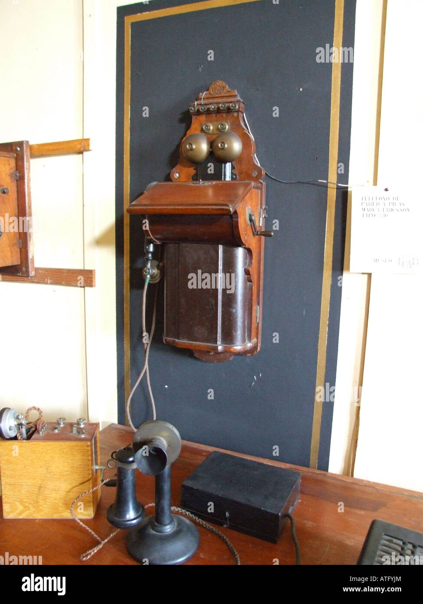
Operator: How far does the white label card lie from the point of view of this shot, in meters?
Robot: roughly 1.31 meters
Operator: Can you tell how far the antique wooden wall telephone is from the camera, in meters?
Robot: roughly 1.29 meters
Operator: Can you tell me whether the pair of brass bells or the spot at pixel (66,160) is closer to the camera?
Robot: the pair of brass bells
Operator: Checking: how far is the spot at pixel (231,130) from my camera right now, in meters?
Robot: roughly 1.40 meters
